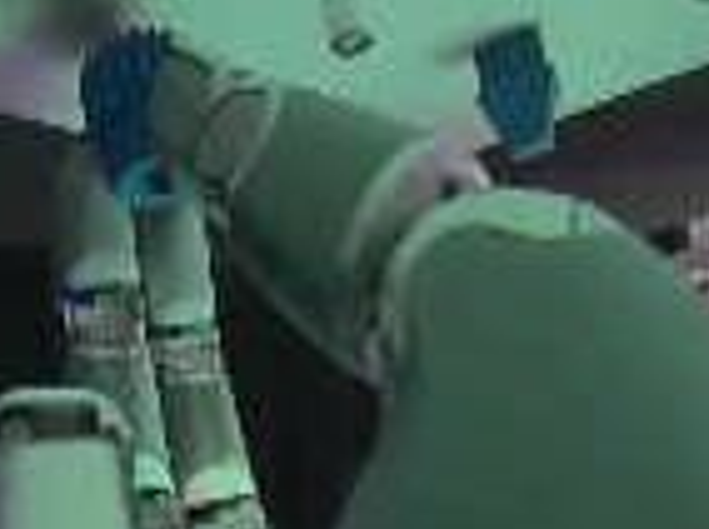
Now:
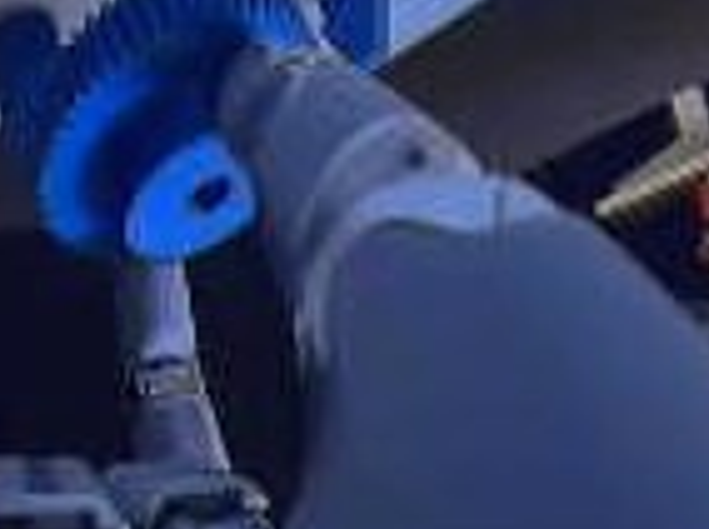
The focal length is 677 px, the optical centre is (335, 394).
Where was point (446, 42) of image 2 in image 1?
[563, 131]
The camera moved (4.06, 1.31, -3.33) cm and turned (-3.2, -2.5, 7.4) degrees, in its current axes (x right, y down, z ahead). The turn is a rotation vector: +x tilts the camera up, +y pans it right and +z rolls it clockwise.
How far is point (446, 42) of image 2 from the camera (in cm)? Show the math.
Same point in image 1: (563, 131)
Lens distortion: too large to triangulate
Depth by eye ≈ 27.6 cm
